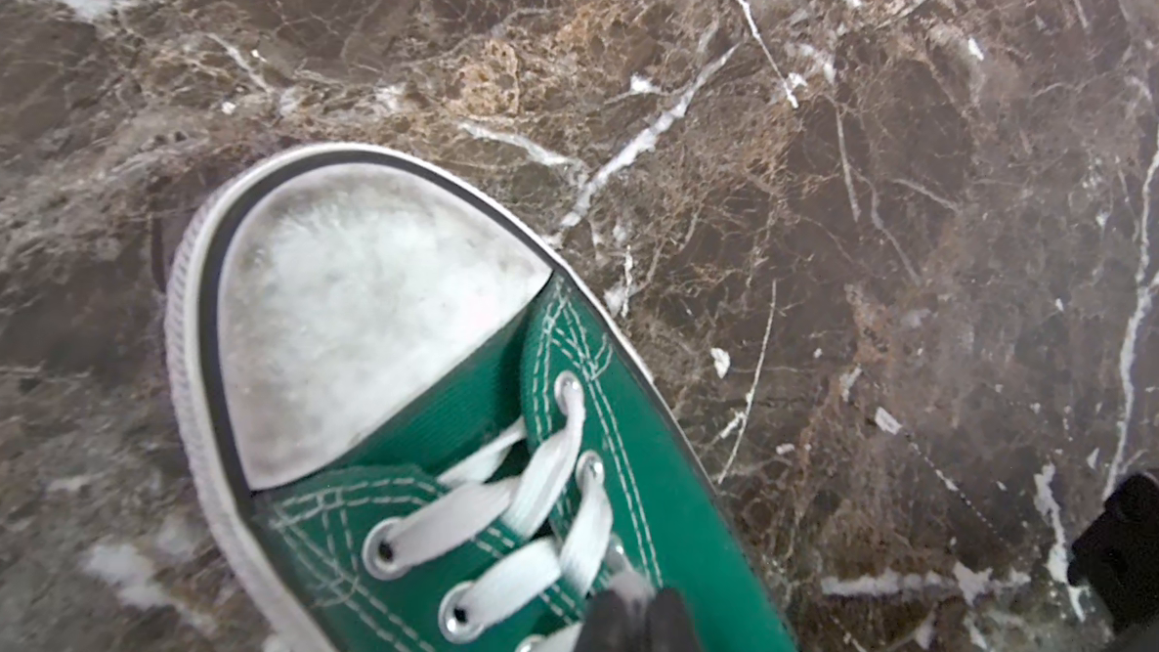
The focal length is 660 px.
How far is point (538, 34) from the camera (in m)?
0.212
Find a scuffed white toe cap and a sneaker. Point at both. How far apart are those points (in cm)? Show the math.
Scuffed white toe cap: pixel (372, 278), depth: about 12.8 cm
Sneaker: pixel (444, 460), depth: about 12.6 cm
Gap in the image plane: about 3.6 cm
Depth gap = 12.8 - 12.6 = 0.2 cm
Total distance = sqrt(gap in the image plane^2 + depth gap^2) = sqrt(3.6^2 + 0.2^2) = 3.6 cm
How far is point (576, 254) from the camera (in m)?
0.195
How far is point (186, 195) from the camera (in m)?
0.156
